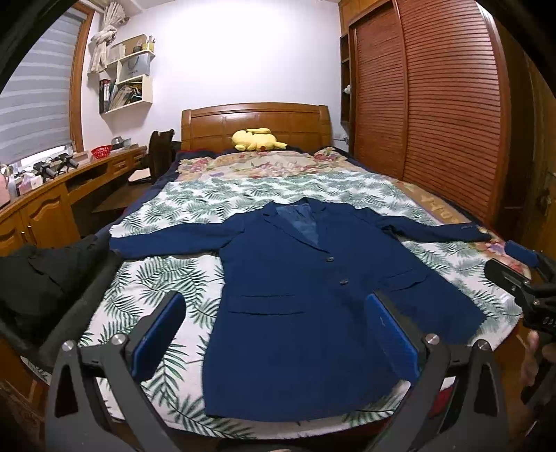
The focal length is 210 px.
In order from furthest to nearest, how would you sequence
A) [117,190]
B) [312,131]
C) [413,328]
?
[312,131] → [117,190] → [413,328]

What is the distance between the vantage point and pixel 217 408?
0.169m

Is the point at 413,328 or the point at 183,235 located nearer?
the point at 413,328

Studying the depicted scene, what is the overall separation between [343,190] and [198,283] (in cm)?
74.8

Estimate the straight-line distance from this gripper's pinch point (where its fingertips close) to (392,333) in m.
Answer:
0.075

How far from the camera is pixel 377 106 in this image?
1262 mm

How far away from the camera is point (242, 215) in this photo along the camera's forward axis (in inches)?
27.07

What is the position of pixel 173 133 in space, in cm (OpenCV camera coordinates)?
(-83.4, -79.9, 146.6)

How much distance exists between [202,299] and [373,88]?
5.685ft

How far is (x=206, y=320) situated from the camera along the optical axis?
32.4cm

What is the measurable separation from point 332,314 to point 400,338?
270 mm

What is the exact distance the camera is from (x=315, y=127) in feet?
6.262

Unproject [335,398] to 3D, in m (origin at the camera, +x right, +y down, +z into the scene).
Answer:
(0.070, 0.196, 0.187)

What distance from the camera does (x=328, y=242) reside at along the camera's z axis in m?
0.548

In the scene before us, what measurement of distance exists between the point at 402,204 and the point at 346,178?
0.409 m

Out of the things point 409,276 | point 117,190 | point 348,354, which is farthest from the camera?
point 117,190

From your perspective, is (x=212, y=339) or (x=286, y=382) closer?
(x=286, y=382)

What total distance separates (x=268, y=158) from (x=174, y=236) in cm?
121.4

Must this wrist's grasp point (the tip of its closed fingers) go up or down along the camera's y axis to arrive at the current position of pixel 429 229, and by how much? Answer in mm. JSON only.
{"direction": "up", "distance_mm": 41}

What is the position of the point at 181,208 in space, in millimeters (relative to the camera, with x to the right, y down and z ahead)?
(-369, -91, 770)

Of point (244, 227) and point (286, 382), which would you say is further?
point (244, 227)

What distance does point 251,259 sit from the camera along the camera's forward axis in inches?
18.28

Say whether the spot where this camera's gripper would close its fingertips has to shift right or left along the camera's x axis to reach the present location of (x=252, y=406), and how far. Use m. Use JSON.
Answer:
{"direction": "left", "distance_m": 0.026}

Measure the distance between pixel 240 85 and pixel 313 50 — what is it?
86.6cm

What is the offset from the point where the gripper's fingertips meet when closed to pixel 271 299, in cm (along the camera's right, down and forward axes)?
(-0.8, 8.3, 22.7)

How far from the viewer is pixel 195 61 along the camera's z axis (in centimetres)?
148.8

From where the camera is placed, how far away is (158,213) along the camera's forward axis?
73.4 centimetres
